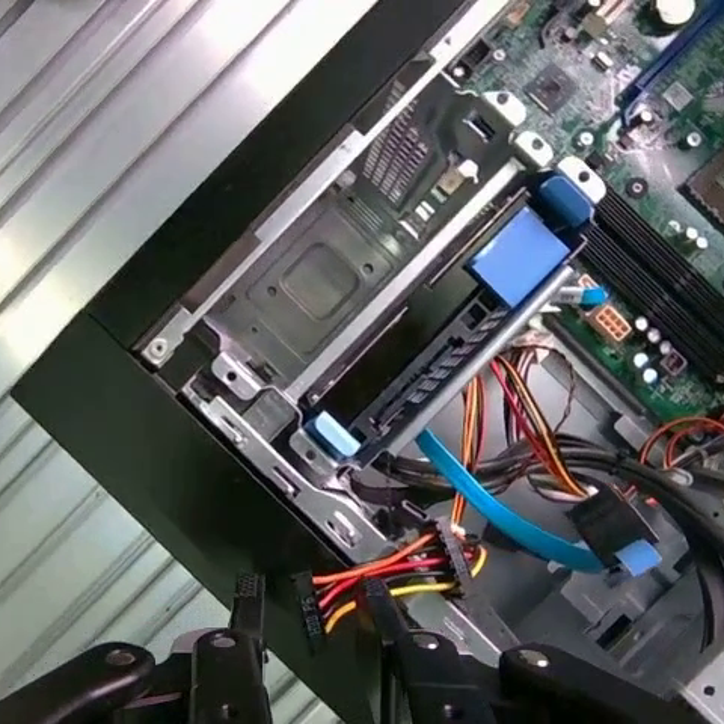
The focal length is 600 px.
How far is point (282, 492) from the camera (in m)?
0.184
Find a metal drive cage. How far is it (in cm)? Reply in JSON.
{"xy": [314, 288], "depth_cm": 34.7}
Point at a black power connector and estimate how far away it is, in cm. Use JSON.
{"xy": [306, 608], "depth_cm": 16.3}
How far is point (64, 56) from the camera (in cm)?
35.4
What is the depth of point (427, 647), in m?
0.105
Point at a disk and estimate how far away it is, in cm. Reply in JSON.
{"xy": [442, 361], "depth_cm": 19.8}
